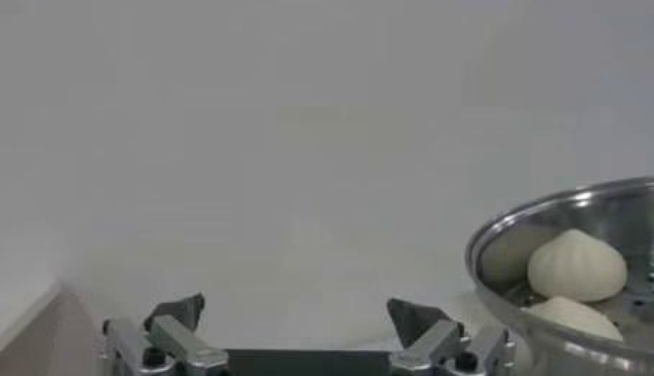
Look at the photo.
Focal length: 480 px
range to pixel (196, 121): 604 millimetres
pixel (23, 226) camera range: 606 millimetres
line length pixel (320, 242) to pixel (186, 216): 187 millimetres
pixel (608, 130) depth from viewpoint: 665 millimetres
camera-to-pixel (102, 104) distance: 585 millimetres
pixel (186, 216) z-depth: 630 millimetres
